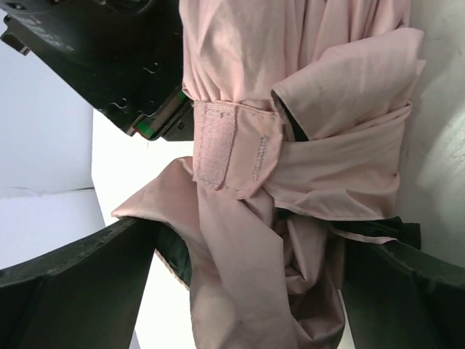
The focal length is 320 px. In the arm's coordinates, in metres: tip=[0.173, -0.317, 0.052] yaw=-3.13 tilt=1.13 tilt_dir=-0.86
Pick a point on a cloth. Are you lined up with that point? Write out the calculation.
Cloth: at (306, 62)
Going straight down, the gripper lands at: (241, 214)
Offset right in the picture: about 0.054 m
Offset up in the picture: about 0.057 m
Picture right, in the arm's axes = (cos(yaw), sin(yaw)) = (cos(-3.13), sin(-3.13)) = (-1.000, -0.012)
Picture up, in the arm's axes = (-sin(yaw), cos(yaw)) = (0.012, -1.000)
Move = offset right * picture right + offset up * picture up = 0.054 * (-1.000, -0.012) + 0.057 * (0.012, -1.000) = (-0.053, -0.058) m
New position = tip + move = (0.173, -0.317) + (-0.053, -0.058) = (0.120, -0.375) m
Length of the move = sqrt((-0.053)^2 + (-0.058)^2) = 0.079 m
Lined up (within 0.02 m)? 0.079 >= 0.02, so no
